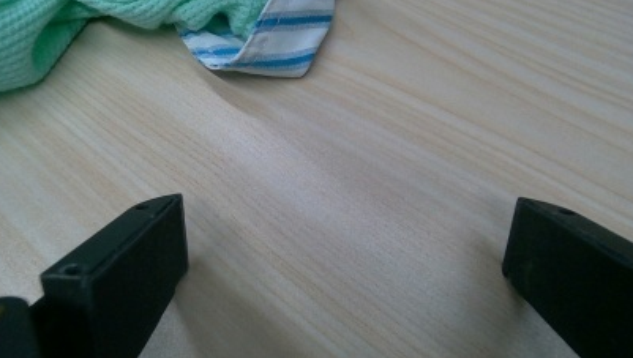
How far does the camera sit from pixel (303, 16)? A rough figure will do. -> 131 mm
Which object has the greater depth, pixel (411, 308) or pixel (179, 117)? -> Pixel (179, 117)
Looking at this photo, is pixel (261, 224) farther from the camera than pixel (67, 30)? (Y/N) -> N
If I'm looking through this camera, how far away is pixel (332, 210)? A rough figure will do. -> 107 mm
